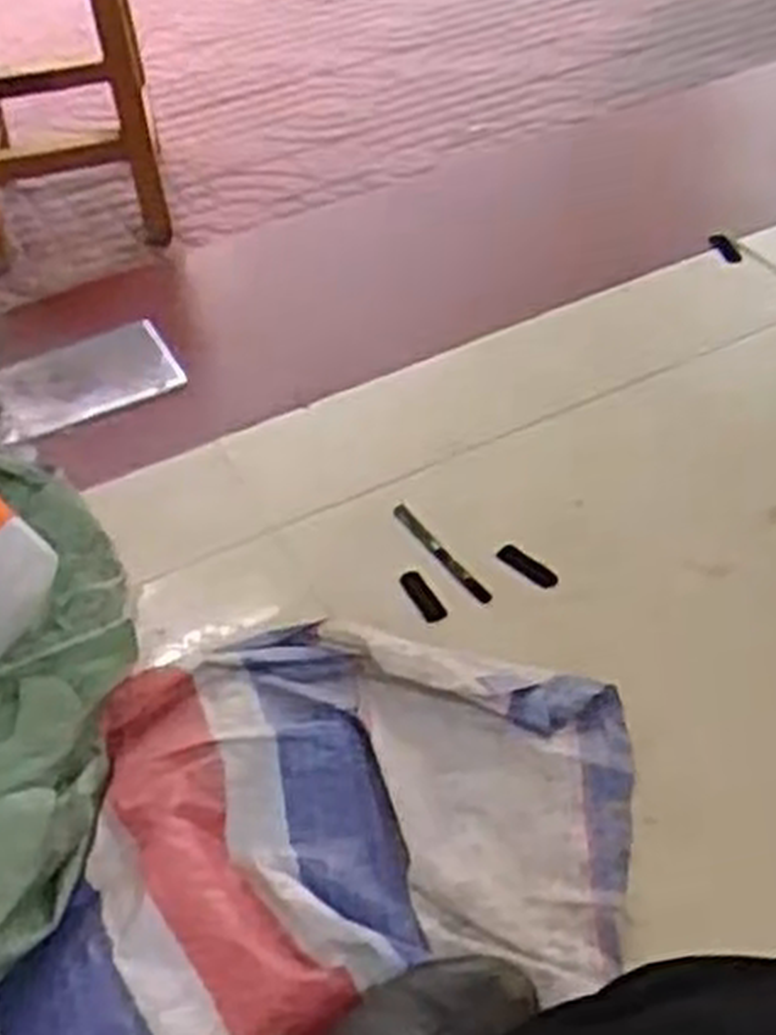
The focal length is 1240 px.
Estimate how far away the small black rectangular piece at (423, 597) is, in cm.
97.2
